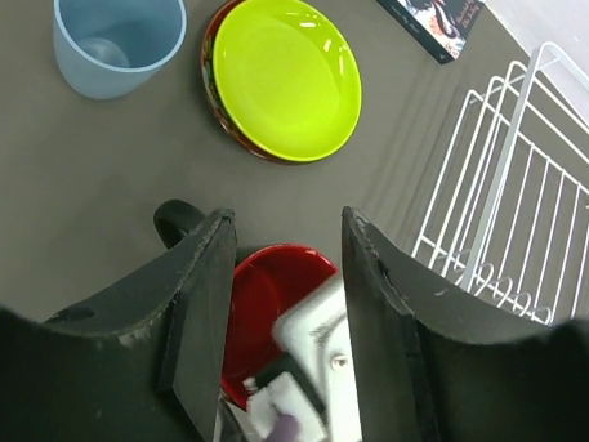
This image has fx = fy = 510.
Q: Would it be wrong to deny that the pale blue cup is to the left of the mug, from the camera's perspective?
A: yes
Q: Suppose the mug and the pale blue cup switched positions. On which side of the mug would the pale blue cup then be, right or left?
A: right
